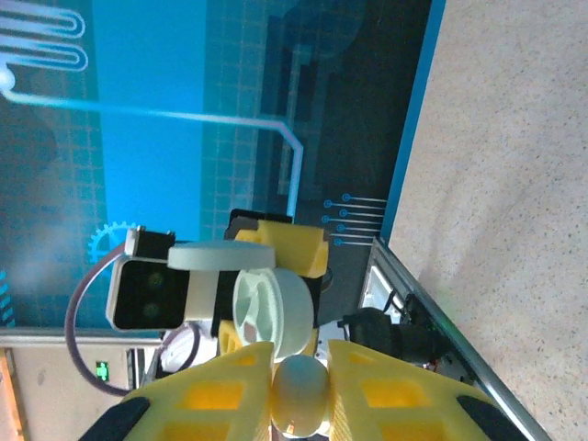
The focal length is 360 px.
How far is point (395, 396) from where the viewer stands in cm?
7.1

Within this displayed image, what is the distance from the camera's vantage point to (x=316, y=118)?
2.413ft

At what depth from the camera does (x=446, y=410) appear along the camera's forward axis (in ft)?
0.189

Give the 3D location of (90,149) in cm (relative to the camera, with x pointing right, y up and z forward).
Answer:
(-40.2, 14.7, 70.0)

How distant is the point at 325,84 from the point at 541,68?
0.392 meters

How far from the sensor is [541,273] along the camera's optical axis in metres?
0.382

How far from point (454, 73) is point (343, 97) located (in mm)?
222

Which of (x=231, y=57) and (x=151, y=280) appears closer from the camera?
(x=151, y=280)

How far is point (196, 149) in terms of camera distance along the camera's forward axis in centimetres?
72.7

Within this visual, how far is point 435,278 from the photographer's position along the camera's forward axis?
0.585 m

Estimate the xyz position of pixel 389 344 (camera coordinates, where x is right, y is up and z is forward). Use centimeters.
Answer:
(13.5, -17.3, 51.8)

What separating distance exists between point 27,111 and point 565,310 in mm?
875

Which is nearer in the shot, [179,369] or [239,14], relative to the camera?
[179,369]

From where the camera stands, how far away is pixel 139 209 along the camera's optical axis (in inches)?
29.79

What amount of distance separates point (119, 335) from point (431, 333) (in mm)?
684

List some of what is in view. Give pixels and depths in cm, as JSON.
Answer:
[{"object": "cream earbud", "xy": [299, 394], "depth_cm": 8.3}]

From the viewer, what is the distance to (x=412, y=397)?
0.070 metres

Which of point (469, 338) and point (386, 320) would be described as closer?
point (469, 338)
